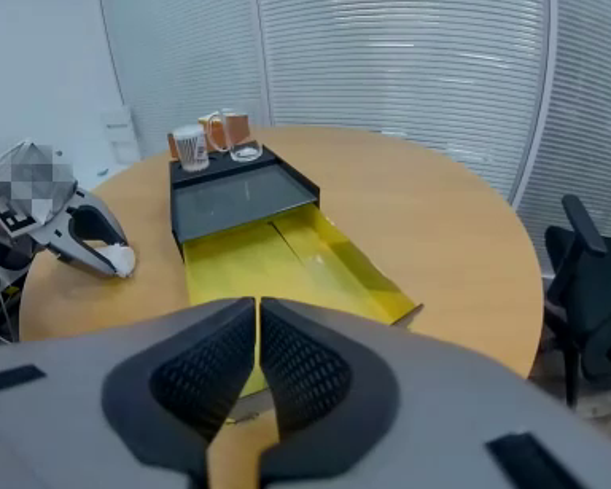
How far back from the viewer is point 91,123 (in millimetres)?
1087

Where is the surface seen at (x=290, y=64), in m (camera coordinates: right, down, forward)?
(-0.039, -0.722, 0.801)

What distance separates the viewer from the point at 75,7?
568 millimetres

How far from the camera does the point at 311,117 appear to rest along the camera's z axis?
0.936 meters

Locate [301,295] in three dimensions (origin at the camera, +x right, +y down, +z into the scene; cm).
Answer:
(-0.4, 6.0, 29.2)

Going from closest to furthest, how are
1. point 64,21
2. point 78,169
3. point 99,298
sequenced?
point 99,298
point 64,21
point 78,169

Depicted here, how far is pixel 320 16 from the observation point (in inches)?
25.37

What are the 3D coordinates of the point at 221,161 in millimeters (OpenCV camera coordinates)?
(-157, -153, 415)

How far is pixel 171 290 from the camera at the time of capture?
0.293m

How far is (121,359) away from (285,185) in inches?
13.40

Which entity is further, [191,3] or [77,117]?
[77,117]

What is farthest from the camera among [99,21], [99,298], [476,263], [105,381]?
[99,21]

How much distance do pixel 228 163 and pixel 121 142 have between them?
5.135ft

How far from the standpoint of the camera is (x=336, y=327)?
8.7 cm

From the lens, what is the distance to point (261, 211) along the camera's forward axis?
1.048 ft

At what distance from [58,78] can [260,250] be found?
5.796 ft

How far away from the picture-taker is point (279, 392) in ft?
0.332

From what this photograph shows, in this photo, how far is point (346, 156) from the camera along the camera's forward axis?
24.09 inches

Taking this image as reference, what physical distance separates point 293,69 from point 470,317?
38.83 inches

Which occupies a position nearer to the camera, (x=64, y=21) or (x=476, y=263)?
(x=476, y=263)

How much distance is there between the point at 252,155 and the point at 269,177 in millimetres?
79

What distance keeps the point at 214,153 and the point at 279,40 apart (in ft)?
2.306

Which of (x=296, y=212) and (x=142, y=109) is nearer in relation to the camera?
(x=296, y=212)
